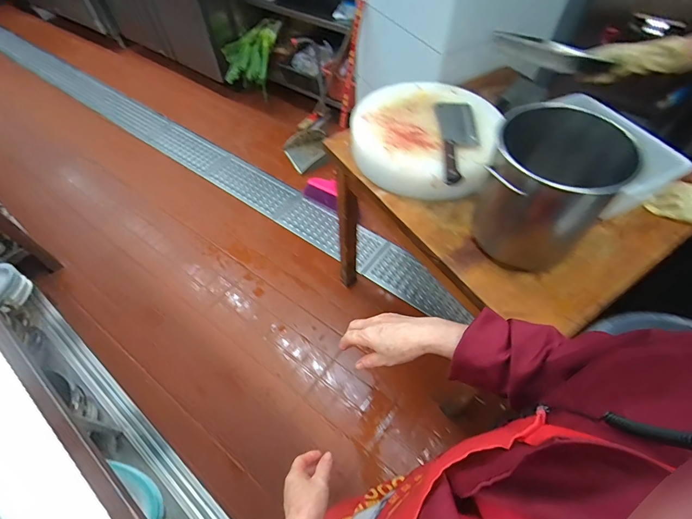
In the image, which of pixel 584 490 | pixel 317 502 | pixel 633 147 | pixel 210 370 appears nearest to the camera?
pixel 584 490

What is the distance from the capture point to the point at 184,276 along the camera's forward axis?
157.1cm

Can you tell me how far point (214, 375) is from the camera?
4.437 feet

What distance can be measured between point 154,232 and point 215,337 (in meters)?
0.719

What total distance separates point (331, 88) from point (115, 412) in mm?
1627

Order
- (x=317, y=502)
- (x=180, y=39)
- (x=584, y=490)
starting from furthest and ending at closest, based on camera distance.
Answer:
1. (x=180, y=39)
2. (x=317, y=502)
3. (x=584, y=490)

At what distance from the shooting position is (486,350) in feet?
1.351

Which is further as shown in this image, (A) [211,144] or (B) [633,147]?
(A) [211,144]

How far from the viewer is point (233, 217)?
1.716 metres

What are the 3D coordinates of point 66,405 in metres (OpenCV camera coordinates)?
(-0.696, 0.362, 0.881)

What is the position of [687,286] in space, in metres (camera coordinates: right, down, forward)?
(1.227, 0.099, 1.274)

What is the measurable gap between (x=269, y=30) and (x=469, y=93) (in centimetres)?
148.6

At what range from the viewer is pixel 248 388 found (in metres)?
1.322

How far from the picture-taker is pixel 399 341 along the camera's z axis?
46.0cm

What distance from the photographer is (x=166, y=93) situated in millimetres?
2164

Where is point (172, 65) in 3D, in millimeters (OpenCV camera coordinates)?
(-1089, -1218, 2221)

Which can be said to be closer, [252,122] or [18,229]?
[18,229]

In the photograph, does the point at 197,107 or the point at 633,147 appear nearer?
the point at 633,147

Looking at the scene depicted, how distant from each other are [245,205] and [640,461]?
5.766 ft

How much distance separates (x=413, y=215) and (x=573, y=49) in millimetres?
553

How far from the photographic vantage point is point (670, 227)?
759 mm

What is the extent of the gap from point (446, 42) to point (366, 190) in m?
0.488

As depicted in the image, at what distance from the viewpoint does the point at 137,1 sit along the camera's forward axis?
1958 mm
